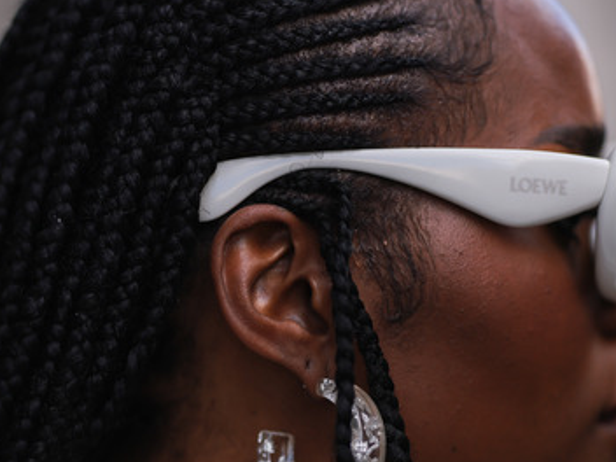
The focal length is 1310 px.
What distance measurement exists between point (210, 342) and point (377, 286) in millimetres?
249

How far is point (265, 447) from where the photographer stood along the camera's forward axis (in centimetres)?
177

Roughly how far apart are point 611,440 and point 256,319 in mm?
578

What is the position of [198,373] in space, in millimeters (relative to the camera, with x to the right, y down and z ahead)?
(-153, 199, 1817)

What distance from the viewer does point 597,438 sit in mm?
1908

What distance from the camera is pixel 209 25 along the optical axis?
5.84ft

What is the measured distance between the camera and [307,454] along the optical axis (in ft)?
5.80

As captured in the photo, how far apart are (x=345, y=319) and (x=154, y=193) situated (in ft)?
1.00

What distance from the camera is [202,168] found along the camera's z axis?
1732 millimetres

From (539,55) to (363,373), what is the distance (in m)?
0.54

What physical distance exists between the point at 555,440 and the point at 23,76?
3.01ft

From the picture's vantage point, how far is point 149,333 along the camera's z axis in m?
1.74

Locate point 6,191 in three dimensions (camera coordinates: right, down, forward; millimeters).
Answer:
(-421, -55, 1822)

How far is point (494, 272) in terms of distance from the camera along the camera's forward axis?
1778 mm

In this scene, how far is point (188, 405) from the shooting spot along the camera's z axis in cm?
182

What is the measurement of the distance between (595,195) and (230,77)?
1.73 feet

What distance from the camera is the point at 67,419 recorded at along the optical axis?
1740 millimetres

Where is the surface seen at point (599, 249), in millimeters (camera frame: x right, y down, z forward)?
(405, 26, 1832)
